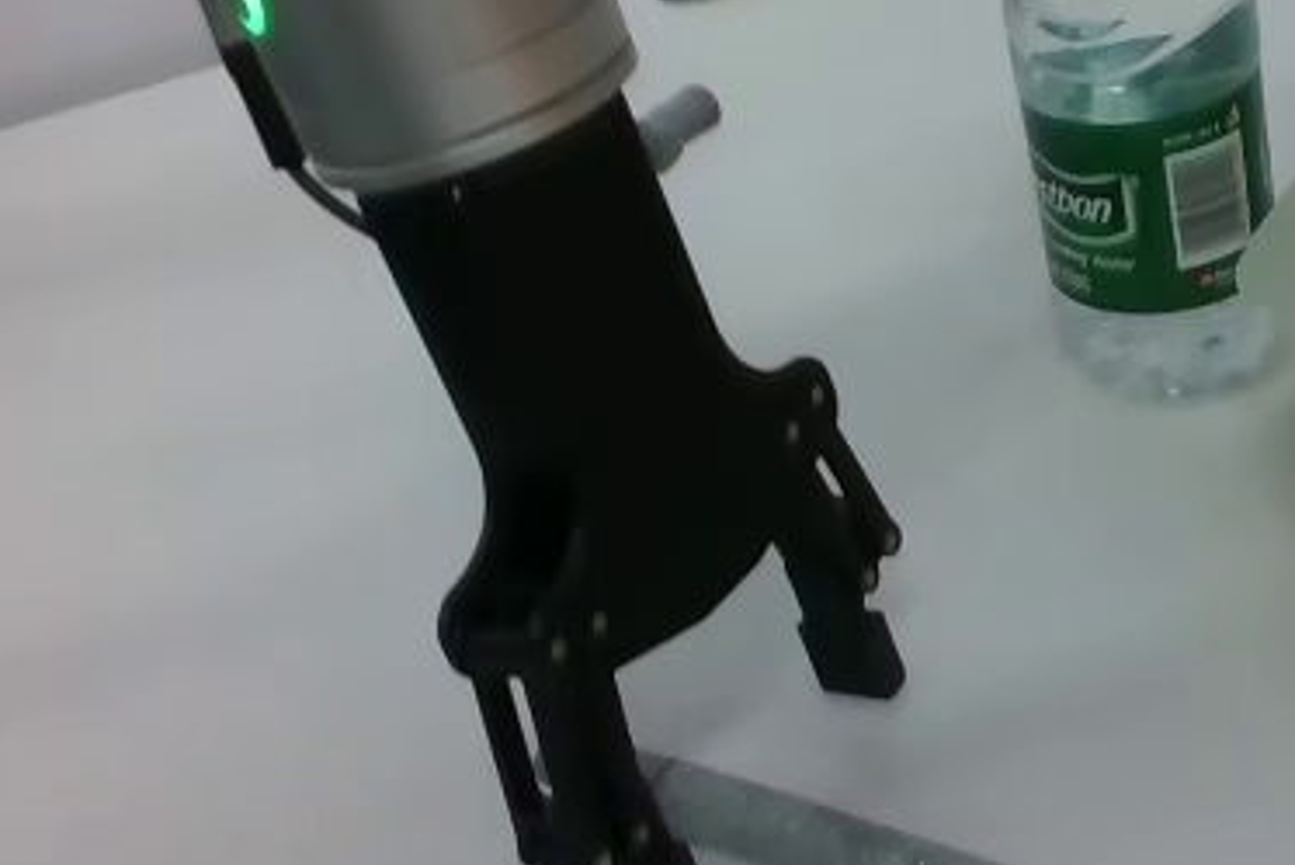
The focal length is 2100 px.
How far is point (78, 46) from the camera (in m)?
0.83
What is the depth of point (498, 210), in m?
0.33
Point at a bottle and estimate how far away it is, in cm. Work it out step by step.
Position in the image: (1130, 1)
Opposite edges: (1010, 46), (1254, 9)
Apparent size = √((1254 - 1010)² + (46 - 9)²) = 247 px
Real size ≈ 5.8 cm
Distance from the camera = focal length × real size / apparent size = 2100 × 5.8 / 247 = 49.3 cm
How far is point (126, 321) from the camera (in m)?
0.67
